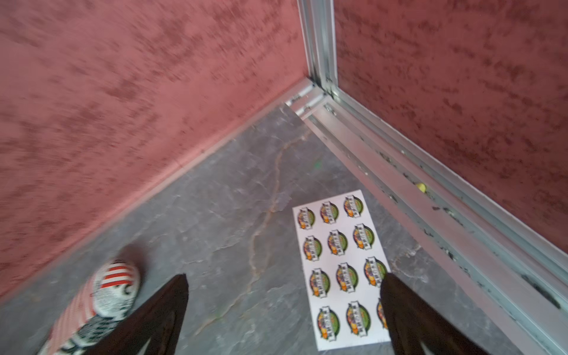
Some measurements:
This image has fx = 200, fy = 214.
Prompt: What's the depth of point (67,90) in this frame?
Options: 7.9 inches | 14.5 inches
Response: 7.9 inches

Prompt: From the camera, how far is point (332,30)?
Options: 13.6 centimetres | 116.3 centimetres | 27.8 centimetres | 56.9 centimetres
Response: 27.8 centimetres

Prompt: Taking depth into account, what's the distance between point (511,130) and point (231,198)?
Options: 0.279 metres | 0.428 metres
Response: 0.279 metres

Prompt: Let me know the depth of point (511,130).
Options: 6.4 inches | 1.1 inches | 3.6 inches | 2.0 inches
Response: 6.4 inches

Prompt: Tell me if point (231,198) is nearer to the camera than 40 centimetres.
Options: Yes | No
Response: Yes

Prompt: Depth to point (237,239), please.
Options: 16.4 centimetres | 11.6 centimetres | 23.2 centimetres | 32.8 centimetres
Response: 23.2 centimetres

